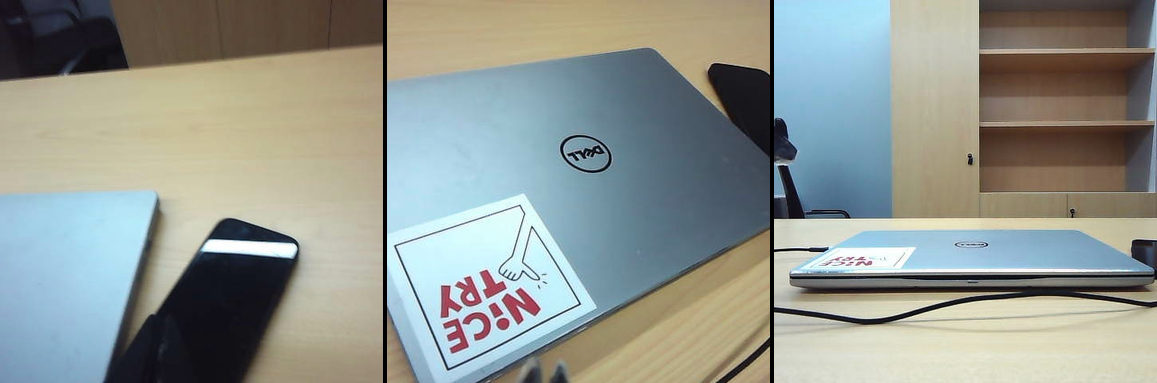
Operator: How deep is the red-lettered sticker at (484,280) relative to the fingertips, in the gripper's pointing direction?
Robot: About 11.5 centimetres
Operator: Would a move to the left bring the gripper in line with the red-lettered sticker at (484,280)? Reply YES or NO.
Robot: YES
